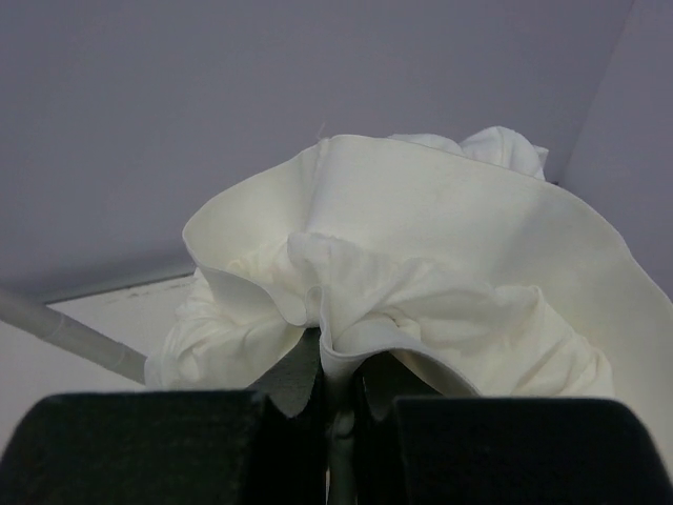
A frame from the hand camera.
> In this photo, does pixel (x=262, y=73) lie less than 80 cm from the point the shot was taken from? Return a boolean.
true
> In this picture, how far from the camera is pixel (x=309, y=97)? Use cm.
47.3 cm
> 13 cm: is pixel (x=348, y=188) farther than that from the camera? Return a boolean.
true
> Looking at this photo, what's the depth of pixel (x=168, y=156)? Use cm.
52.0 cm
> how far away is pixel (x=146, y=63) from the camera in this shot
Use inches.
16.3 in
